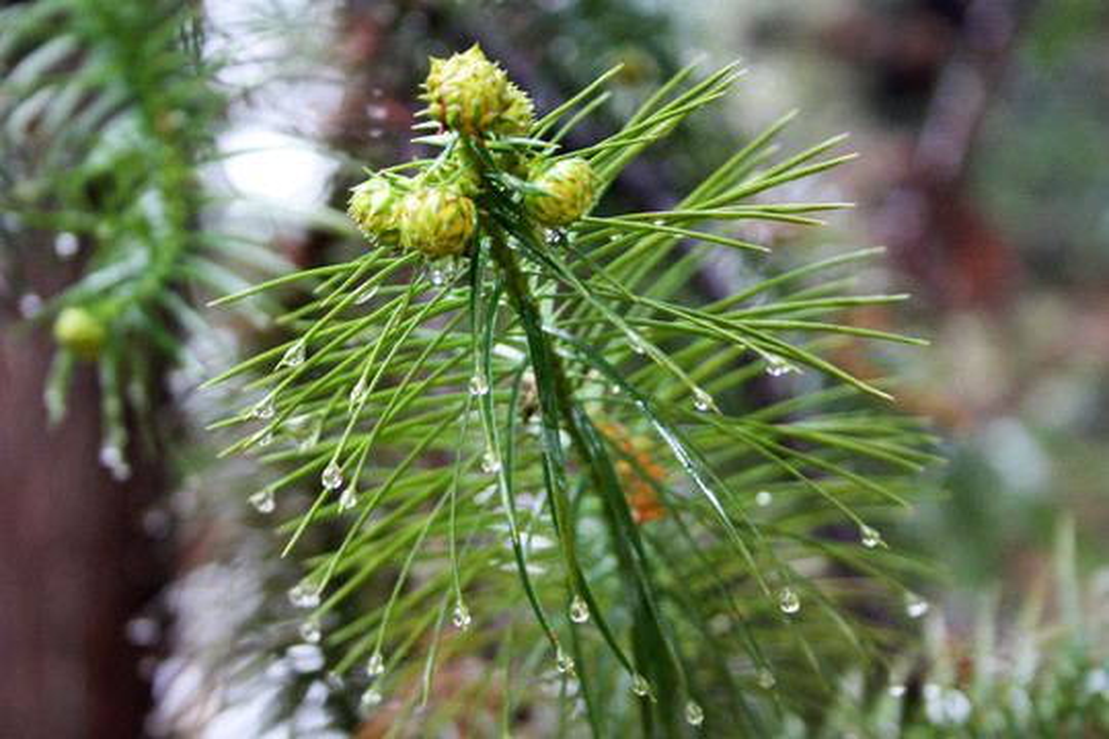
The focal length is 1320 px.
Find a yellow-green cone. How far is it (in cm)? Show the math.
Location: (467, 93)
Edge pixels: (428, 76), (508, 107)
Size in the image = sqrt((508 - 428)^2 + (107 - 76)^2) = 86 px
Physical size: about 1.2 cm
Distance from the camera = focal length * physical size / size in the image = 1320 * 1.2 / 86 = 18.4 cm
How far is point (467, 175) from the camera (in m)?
0.192
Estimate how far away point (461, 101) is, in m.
0.183
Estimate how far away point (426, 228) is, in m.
0.181
